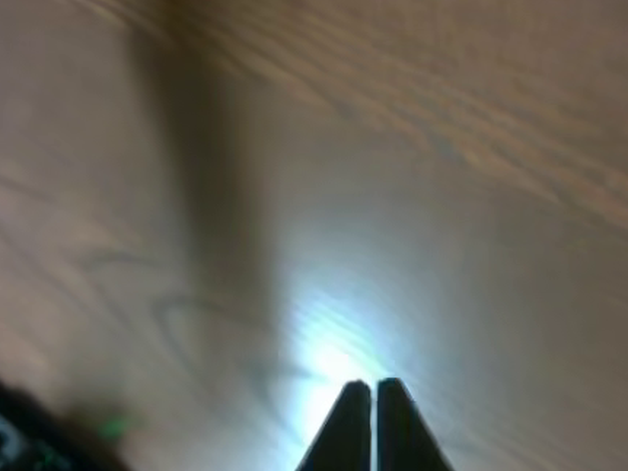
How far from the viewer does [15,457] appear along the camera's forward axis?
473 millimetres

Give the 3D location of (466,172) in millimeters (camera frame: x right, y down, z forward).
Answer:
(109, -44, 326)

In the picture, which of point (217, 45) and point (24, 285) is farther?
point (24, 285)

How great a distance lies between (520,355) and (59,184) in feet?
1.49

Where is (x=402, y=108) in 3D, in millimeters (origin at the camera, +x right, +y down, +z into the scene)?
(67, -94, 347)

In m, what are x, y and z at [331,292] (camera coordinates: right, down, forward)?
(0.015, 0.044, 0.370)

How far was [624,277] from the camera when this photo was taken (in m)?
0.28

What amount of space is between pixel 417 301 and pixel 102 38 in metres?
0.38

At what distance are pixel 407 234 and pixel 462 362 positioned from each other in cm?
10.0

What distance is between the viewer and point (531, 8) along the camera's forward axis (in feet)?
1.01

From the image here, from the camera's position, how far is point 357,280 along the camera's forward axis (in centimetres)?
36.1

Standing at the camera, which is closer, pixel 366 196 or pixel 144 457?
pixel 366 196

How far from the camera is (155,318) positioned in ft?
1.46

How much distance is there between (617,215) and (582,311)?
0.07 meters

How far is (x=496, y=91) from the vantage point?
0.32 meters

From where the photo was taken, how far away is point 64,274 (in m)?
0.49

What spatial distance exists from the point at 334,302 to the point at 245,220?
0.10 m

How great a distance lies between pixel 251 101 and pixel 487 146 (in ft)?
0.65

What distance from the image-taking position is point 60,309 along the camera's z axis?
1.624 ft

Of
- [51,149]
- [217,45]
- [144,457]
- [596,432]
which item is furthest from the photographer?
[51,149]

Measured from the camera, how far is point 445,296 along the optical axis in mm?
331

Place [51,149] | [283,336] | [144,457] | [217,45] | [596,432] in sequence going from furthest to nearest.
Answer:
[51,149], [144,457], [217,45], [283,336], [596,432]

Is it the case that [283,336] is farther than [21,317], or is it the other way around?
[21,317]
